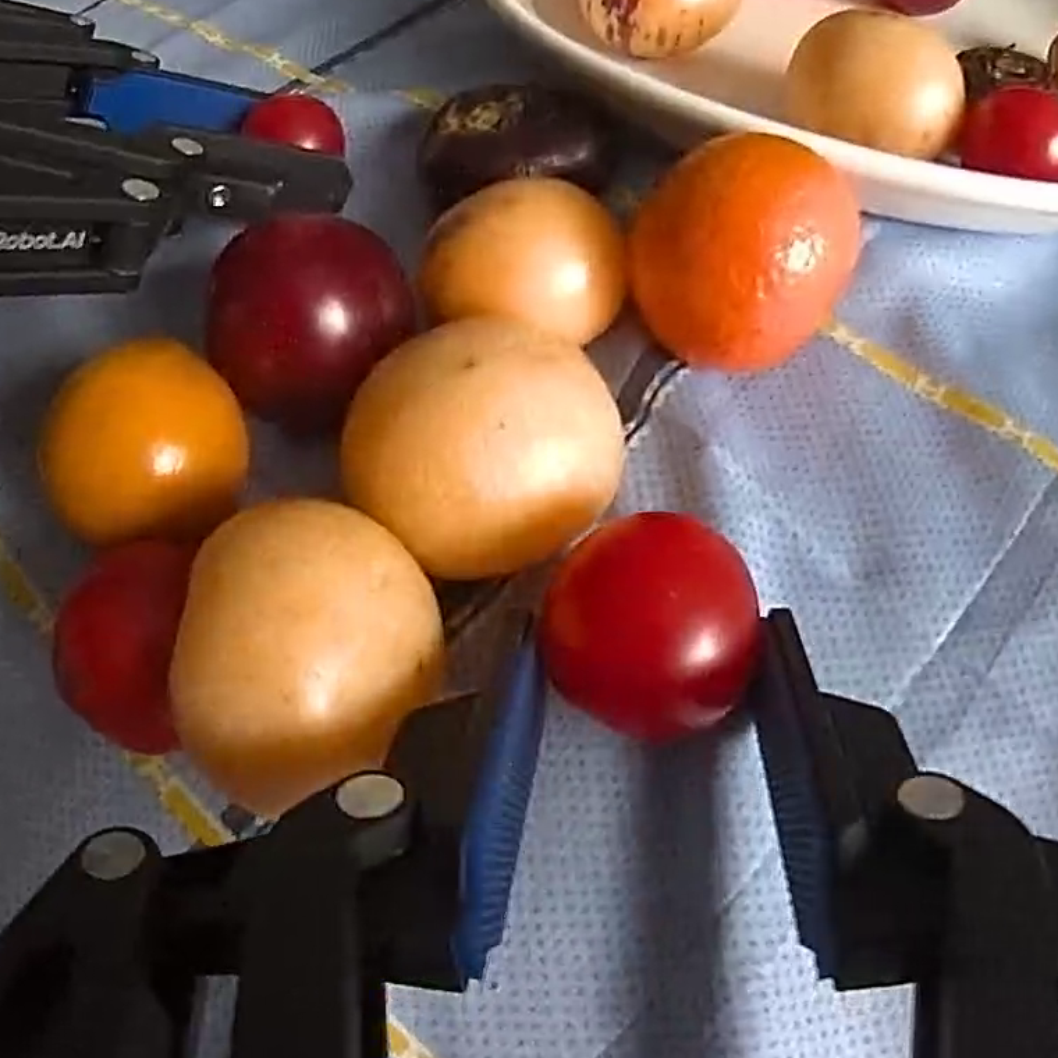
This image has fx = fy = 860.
Quick one: is the small red tomato at pixel 654,604 under 1.7 cm wide? (Y/N)
=> N.
Estimate the real-world distance between the small red tomato at pixel 654,604 and the dark fruit at pixel 306,297. (in cm)
=> 8.1 cm.
Guess how far the small red tomato at pixel 654,604 is from the lens. (in cm)
=> 10.5 cm.
